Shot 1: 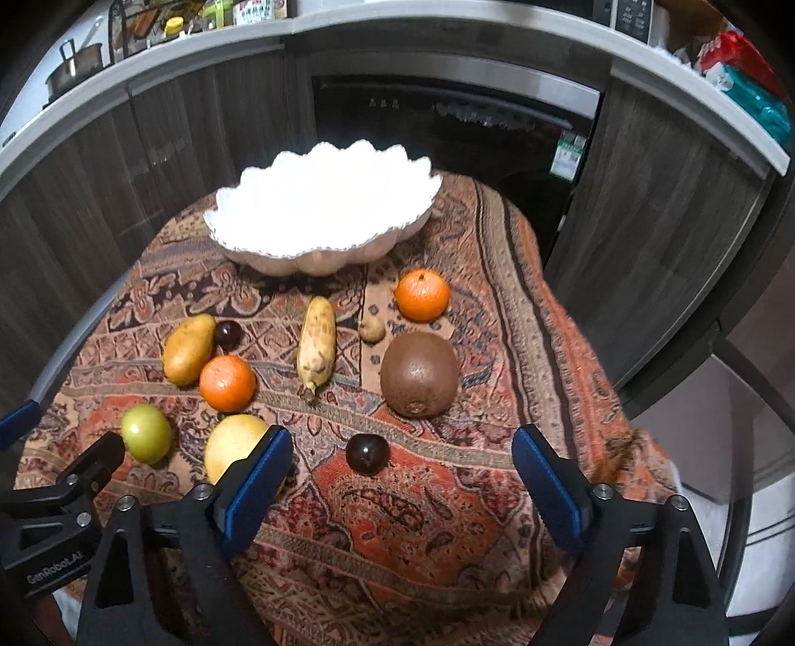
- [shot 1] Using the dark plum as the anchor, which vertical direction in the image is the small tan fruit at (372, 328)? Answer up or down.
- up
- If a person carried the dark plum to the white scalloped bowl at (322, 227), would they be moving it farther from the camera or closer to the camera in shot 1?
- farther
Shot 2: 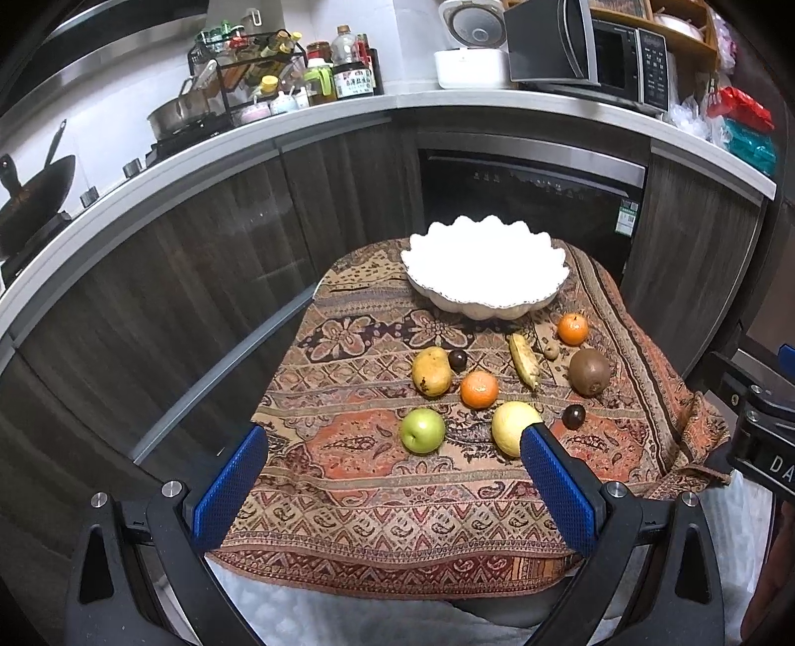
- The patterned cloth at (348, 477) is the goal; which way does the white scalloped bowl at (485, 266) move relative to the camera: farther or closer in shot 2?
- closer
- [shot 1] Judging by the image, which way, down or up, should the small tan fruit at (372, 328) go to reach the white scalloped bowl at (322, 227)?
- up
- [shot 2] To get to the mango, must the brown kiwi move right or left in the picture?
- left
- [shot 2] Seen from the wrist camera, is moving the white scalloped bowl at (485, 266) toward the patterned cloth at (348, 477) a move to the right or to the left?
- left
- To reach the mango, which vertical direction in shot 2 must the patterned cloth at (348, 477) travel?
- up
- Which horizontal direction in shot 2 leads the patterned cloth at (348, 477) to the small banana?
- right
